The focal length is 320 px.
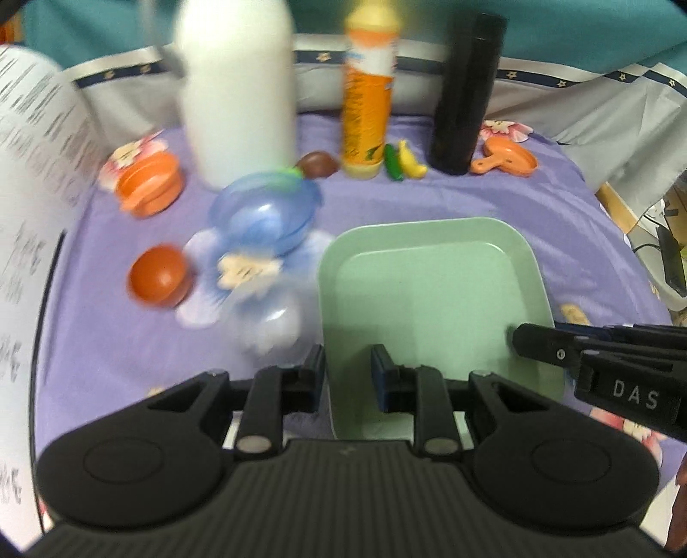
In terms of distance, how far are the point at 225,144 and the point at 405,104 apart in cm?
28.0

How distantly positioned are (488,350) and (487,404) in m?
0.111

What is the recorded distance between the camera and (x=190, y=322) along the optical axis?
268 mm

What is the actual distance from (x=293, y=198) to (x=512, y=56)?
1.187 ft

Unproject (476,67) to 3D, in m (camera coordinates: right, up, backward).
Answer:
(0.149, 0.239, -0.288)

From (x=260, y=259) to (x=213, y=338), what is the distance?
0.308ft

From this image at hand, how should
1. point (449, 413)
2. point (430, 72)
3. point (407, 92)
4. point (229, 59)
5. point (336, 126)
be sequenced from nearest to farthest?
point (449, 413) → point (229, 59) → point (430, 72) → point (407, 92) → point (336, 126)

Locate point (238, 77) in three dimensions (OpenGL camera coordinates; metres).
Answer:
(-0.108, 0.197, -0.260)

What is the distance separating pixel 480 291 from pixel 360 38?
0.257m

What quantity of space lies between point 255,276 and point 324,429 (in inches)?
6.25

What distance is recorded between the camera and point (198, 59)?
0.232m

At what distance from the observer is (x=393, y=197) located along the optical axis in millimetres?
372

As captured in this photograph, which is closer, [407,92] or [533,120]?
[407,92]

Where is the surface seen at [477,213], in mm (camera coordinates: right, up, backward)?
(160, 76, -364)

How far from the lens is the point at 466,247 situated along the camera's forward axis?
20.0 cm

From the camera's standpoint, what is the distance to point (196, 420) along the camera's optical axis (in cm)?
6.5

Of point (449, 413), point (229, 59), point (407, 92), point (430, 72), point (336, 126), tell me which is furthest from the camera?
point (336, 126)

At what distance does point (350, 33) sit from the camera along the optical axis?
0.250 m

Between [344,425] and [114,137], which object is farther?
[114,137]

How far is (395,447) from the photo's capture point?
0.060 metres

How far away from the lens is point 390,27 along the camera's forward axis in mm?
238

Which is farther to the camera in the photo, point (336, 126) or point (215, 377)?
point (336, 126)

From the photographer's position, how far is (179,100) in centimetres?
28.4
